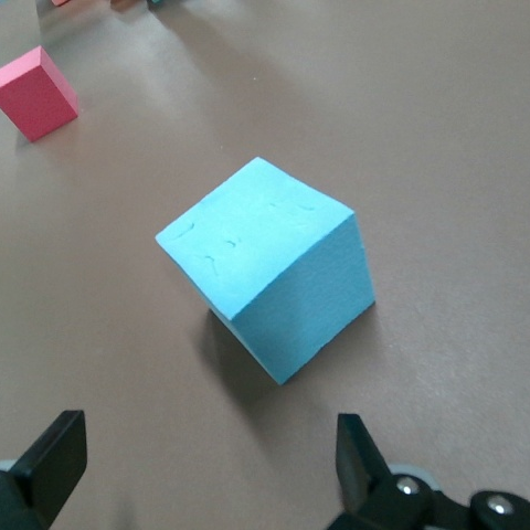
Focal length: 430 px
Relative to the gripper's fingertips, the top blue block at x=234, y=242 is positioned 0.8 cm to the right, 6.9 cm up and 0.7 cm forward.
